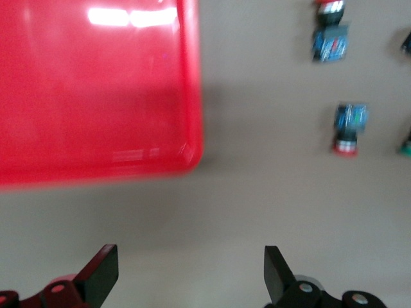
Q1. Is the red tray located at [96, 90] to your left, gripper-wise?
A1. yes

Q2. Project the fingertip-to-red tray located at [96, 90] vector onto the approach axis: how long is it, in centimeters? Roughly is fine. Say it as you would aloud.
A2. eighteen centimetres

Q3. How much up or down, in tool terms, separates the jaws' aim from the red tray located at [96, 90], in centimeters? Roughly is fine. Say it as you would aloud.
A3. fourteen centimetres up

